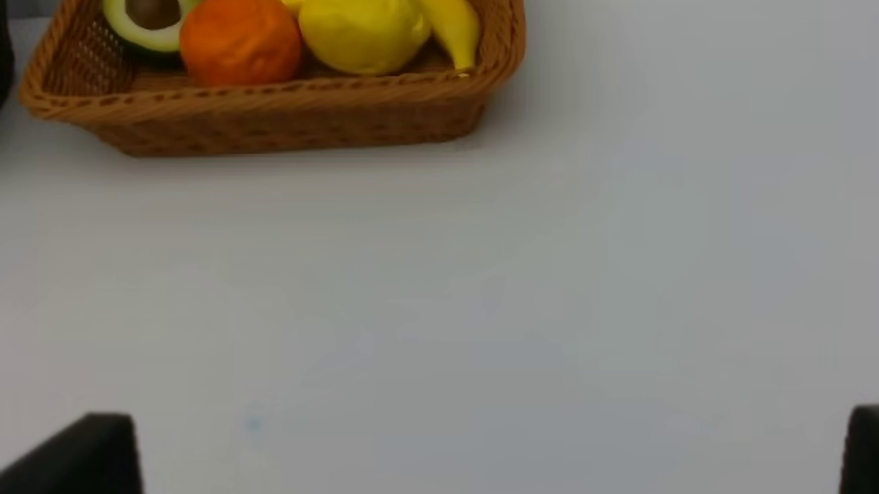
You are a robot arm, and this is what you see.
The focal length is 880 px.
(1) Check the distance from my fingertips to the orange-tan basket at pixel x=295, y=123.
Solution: About 16.9 in straight-line.
